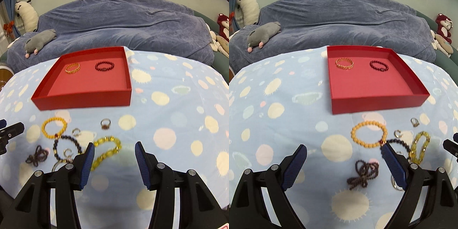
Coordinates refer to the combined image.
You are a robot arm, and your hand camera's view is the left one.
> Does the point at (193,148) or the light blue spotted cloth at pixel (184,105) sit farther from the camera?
light blue spotted cloth at pixel (184,105)
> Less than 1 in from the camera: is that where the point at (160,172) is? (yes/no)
No
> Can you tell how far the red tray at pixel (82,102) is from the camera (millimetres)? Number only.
227
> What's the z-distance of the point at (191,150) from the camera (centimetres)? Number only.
17.1
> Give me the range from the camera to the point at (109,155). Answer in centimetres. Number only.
18.2
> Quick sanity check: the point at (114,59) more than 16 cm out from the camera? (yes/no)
Yes
